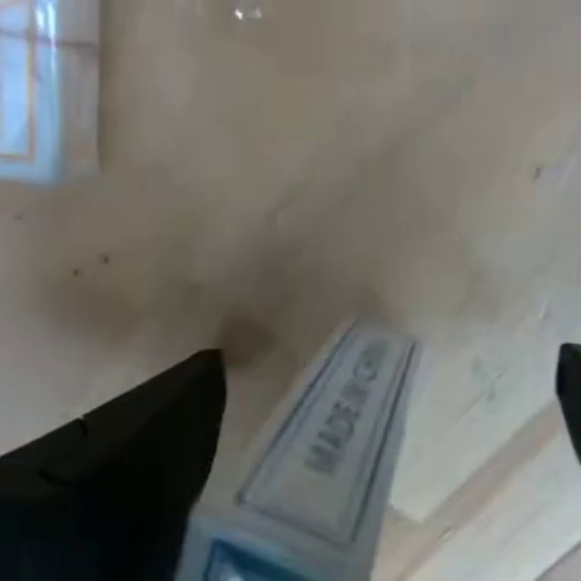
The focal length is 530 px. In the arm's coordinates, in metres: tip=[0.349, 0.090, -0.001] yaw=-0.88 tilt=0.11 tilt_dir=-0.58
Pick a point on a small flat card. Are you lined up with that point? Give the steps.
Small flat card: pixel (331, 436)
Where the gripper would land: (401, 377)
Gap right in the picture ≈ -0.017 m
Gap up in the picture ≈ 0.005 m, ignoring height (the point only appears below the landing spot because of the viewpoint)
Picture right, in the arm's axes = (cos(yaw), sin(yaw)) = (cos(-0.88), sin(-0.88)) = (0.637, -0.771)
Picture up, in the arm's axes = (-sin(yaw), cos(yaw)) = (0.771, 0.637)
Move = gap right · picture right + gap up · picture up = -0.017 · (0.637, -0.771) + 0.005 · (0.771, 0.637) = (-0.007, 0.016) m
Target = tip + move = (0.349, 0.090) + (-0.007, 0.016) = (0.342, 0.106) m
Length of the move = √((-0.007)² + 0.016²) = 0.017 m
Lined up (within 0.02 m)? 0.017 < 0.02, so yes
